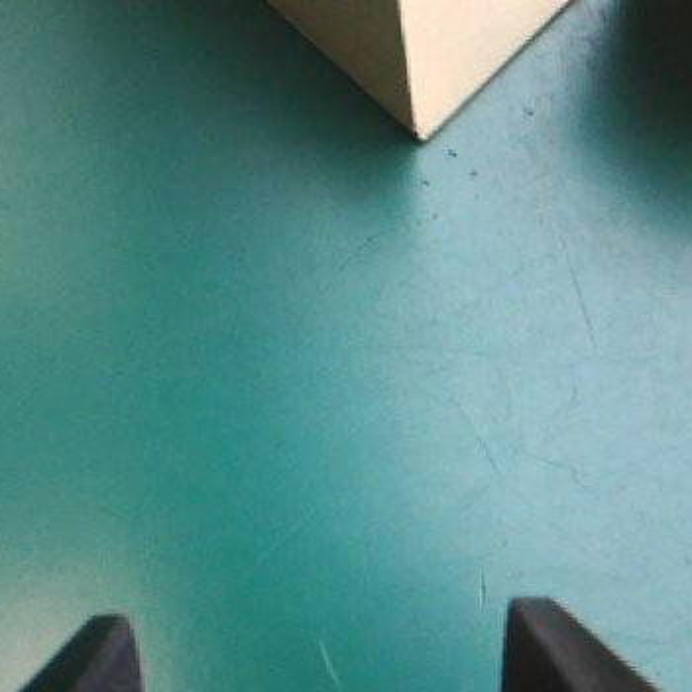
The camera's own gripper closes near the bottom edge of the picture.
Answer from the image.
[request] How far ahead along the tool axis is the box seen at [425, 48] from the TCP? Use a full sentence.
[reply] For the fingertips to be even with the box seen at [425, 48], the arm must advance 21.8cm.
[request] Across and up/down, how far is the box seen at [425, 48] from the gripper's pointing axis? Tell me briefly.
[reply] Shift 3.6cm to the right and 7.4cm up.
